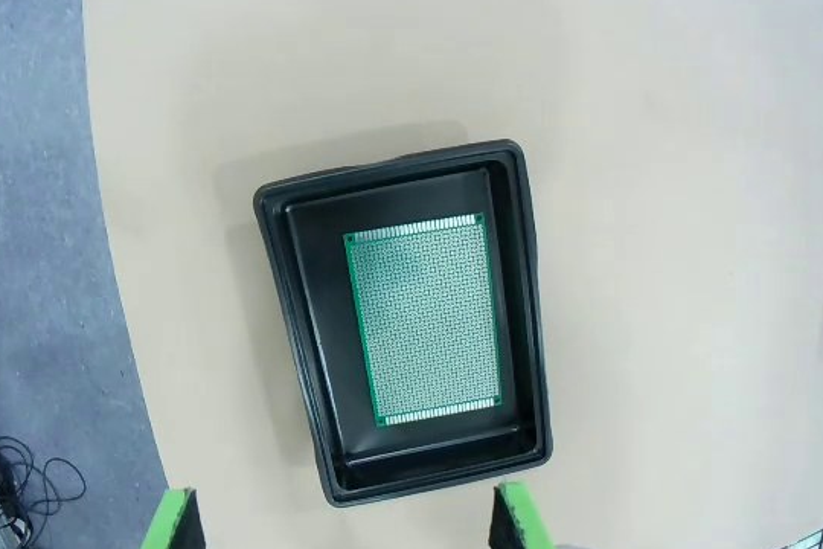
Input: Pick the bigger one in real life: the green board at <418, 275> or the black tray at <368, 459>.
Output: black tray
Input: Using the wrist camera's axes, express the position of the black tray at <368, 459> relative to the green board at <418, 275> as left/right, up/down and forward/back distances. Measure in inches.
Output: 1.1 left, then 4.4 down, then 1.3 forward
